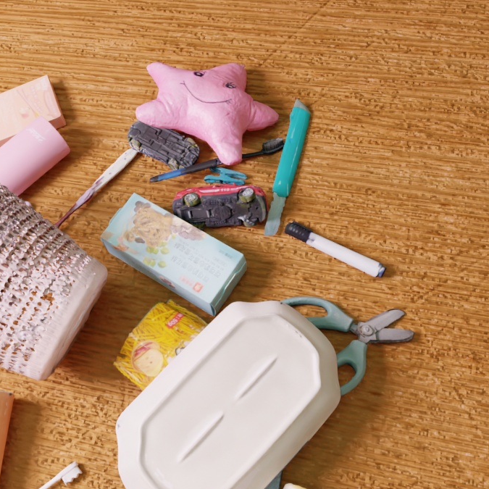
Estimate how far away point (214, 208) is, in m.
0.820
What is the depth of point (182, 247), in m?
0.799
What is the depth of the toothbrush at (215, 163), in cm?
87.5
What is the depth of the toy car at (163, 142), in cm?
90.4
